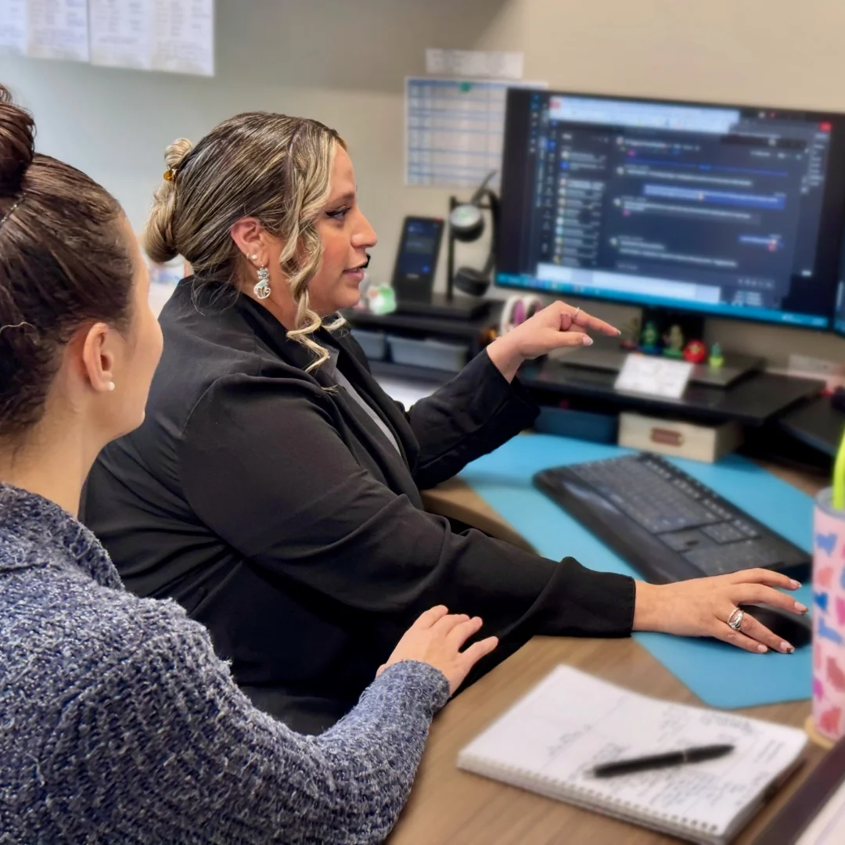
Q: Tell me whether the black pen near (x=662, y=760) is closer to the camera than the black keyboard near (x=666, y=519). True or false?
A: true
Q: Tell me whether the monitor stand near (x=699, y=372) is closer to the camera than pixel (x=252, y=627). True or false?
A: false
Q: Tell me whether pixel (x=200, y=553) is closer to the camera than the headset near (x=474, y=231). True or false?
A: true
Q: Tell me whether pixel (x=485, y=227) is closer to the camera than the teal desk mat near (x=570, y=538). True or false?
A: false
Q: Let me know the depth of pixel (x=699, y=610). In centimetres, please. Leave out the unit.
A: 175.2
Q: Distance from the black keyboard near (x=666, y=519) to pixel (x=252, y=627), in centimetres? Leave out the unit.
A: 54.4
